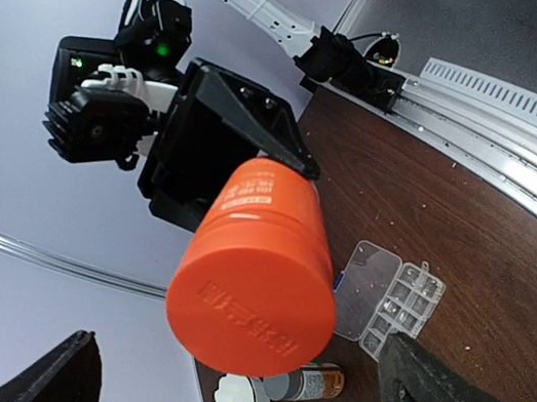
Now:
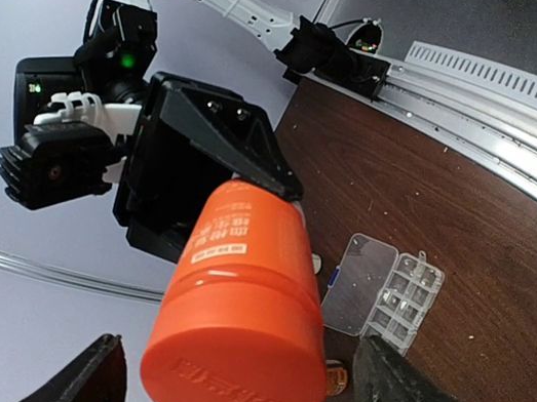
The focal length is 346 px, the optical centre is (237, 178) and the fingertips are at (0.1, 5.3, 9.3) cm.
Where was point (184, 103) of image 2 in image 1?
[220, 85]
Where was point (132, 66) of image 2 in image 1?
[167, 55]
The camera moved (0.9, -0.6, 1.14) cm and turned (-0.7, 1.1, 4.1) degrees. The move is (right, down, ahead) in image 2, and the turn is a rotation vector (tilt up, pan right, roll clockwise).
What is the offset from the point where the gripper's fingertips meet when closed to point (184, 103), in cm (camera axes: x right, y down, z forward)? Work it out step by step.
Same point in image 1: (220, 85)
Lens distortion: too large to triangulate
Depth ≈ 16.5 cm
Right of the camera = (x − centre x) × depth ÷ focal length = (184 − 237) × 16.5 ÷ 346 = -2.5 cm
Down from the camera = (y − centre y) × depth ÷ focal length = (103 − 178) × 16.5 ÷ 346 = -3.6 cm
Offset = (right, down, depth) − fingertips = (-2.5, -3.6, 16.5) − (0.1, 5.3, 9.3) = (-2.6, -8.9, 7.2) cm
Between the fingers? no
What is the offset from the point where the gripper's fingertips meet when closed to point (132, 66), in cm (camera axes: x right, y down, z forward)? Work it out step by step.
Same point in image 1: (167, 55)
Lens distortion: too large to triangulate
Depth ≈ 26.9 cm
Right of the camera ≈ -8.7 cm
Down from the camera ≈ -9.4 cm
Offset = (right, down, depth) − fingertips = (-8.7, -9.4, 26.9) − (0.1, 5.3, 9.3) = (-8.8, -14.7, 17.6) cm
Between the fingers? no
